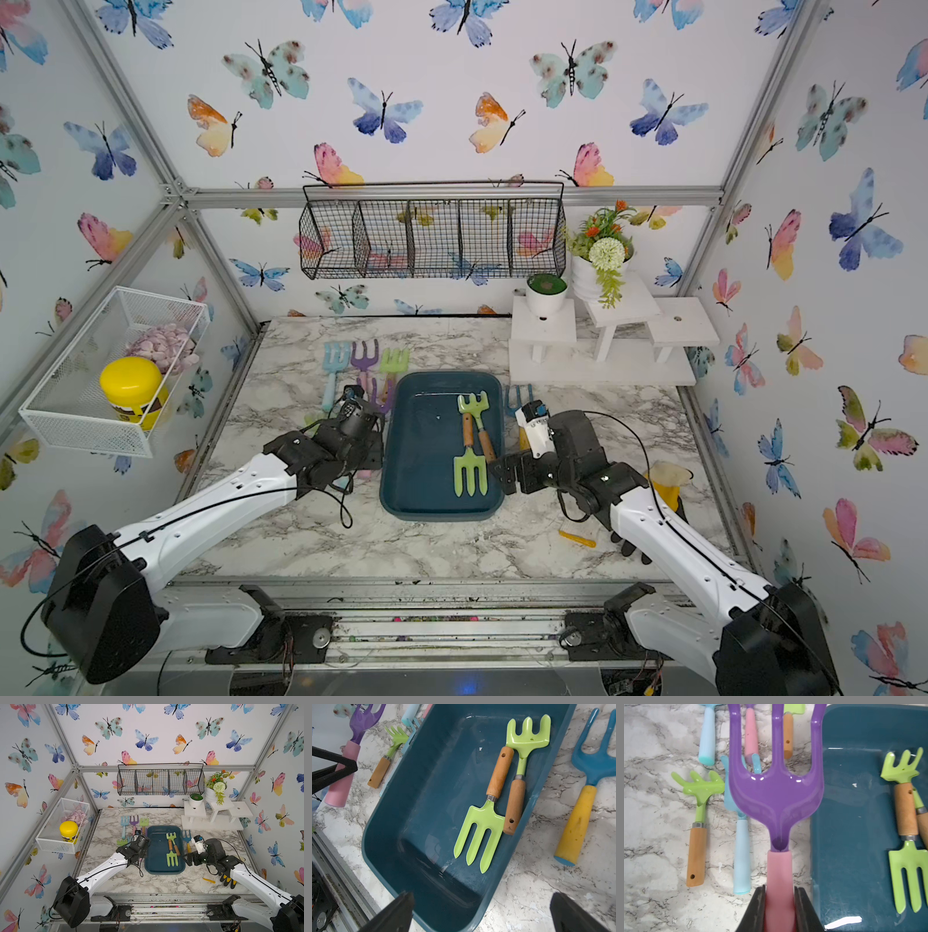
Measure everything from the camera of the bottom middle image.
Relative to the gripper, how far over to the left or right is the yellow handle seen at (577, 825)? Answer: right 12.1cm
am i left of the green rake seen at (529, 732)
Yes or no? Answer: yes
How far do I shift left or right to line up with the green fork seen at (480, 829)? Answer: right 0.3cm
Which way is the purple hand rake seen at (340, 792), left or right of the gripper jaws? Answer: left
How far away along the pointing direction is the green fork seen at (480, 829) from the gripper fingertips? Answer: 14.5cm
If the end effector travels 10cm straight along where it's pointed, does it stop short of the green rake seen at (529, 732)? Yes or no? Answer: yes
